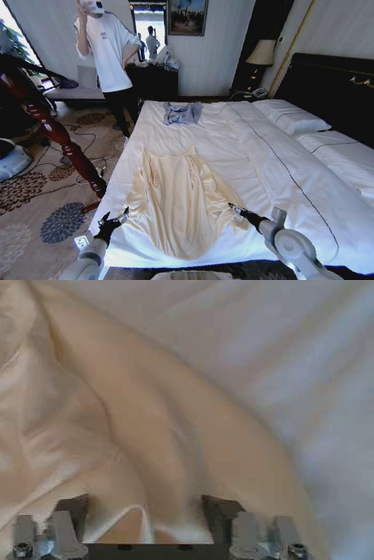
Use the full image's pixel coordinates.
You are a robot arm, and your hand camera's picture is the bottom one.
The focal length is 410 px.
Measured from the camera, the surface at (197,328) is 331 mm away.
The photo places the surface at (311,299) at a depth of 311 mm.
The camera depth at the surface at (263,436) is 252 mm.
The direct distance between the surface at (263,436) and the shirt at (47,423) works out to 136 mm.
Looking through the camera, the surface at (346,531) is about 223 mm away.
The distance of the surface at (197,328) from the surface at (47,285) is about 164 mm.
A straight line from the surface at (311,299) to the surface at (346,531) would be 169 mm long.
